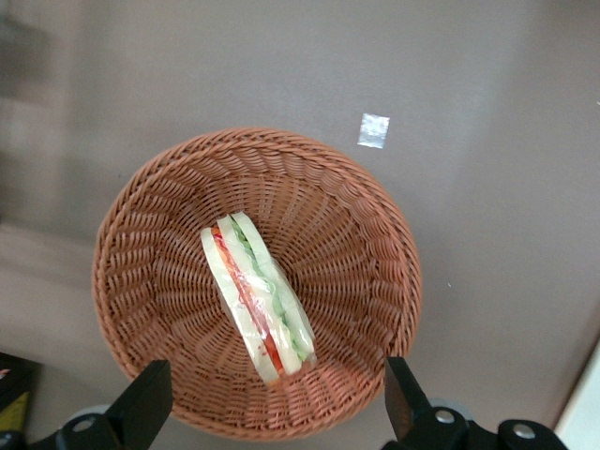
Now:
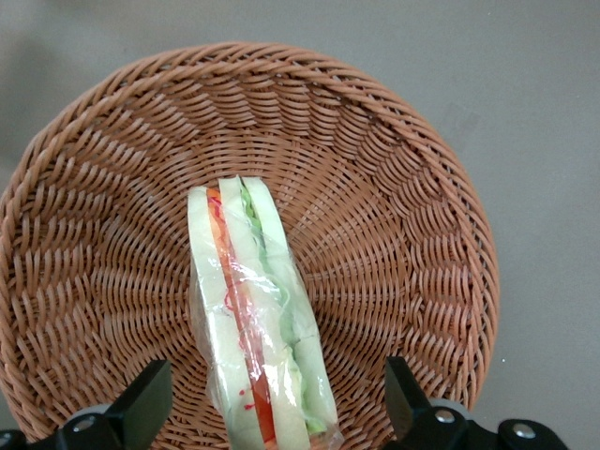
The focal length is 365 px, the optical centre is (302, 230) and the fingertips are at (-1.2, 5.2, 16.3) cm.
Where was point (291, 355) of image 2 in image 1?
[281, 321]
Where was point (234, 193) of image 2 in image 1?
[229, 228]
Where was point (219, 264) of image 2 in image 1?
[230, 278]
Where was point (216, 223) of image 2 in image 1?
[222, 252]
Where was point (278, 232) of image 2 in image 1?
[262, 247]
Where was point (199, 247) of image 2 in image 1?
[215, 270]
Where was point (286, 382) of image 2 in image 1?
[282, 337]
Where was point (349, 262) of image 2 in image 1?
[323, 247]
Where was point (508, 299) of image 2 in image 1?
[441, 242]
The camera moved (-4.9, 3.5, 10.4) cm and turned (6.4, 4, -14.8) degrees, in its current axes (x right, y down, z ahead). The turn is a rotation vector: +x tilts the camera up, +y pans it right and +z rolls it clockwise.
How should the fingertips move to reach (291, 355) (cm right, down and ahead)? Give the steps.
Same point in image 1: (281, 321)
Lens distortion: small
Corrected for the turn = (281, 321) rotated by (-6.4, -4, 14.8) degrees = (225, 354)
Parallax in x = 225 - 291 = -66 px
Pixels from centre = 225 - 302 = -77 px
Depth = (focal length * move right - pixels from centre * move ahead) / parallax = (365 * (-4.9) - (-77) * 10.4) / (-66) = (-1788.5 - (-800.8)) / (-66) = -987.7 / (-66) = 15.0 cm
Right of the camera = (x - centre x) * depth / focal length = (291 - 302) * 15.0 / 365 = -0.5 cm
Down from the camera = (y - centre y) * depth / focal length = (355 - 230) * 15.0 / 365 = 5.1 cm
From the fingertips = (right, down, depth) - fingertips = (-0.5, 5.1, 15.0) - (-1.2, 5.2, 16.3) = (0.7, -0.1, -1.3) cm
If I closed now, would that point be between the fingertips? yes
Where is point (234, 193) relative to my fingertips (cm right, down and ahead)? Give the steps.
Same point in image 1: (229, 228)
Lens distortion: small
Corrected for the turn = (229, 228) rotated by (-6.4, -4, 14.8) degrees = (200, 246)
Parallax in y = 246 - 193 = 53 px
Pixels from centre = 246 - 230 = 16 px
Depth = (focal length * move down - pixels from centre * move ahead) / parallax = (365 * 3.5 - 16 * 10.4) / 53 = (1277.5 - 166.4) / 53 = 1111.1 / 53 = 21.0 cm
Right of the camera = (x - centre x) * depth / focal length = (234 - 302) * 21.0 / 365 = -3.9 cm
Down from the camera = (y - centre y) * depth / focal length = (193 - 230) * 21.0 / 365 = -2.1 cm
From the fingertips = (right, down, depth) - fingertips = (-3.9, -2.1, 21.0) - (-1.2, 5.2, 16.3) = (-2.7, -7.3, 4.7) cm
If I closed now, would that point be between the fingertips? no
